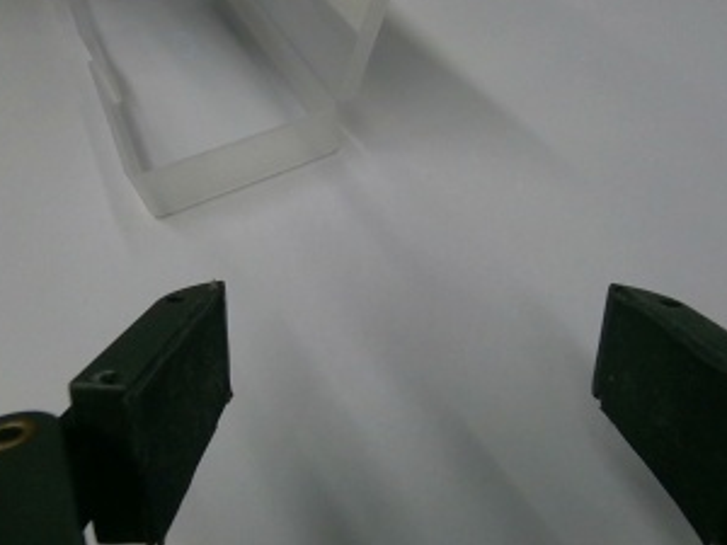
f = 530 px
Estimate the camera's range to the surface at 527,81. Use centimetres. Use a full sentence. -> The estimated depth of the surface at 527,81 from the camera is 20.8 cm.
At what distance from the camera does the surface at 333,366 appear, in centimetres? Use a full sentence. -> In this image, the depth of the surface at 333,366 is roughly 14.2 cm.
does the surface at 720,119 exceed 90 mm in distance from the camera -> yes
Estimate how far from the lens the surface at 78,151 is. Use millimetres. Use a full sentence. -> The z-distance from the camera to the surface at 78,151 is 197 mm.
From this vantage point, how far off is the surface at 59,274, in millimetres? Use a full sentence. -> Looking through the camera, the surface at 59,274 is about 164 mm away.
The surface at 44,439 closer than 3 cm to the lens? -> no
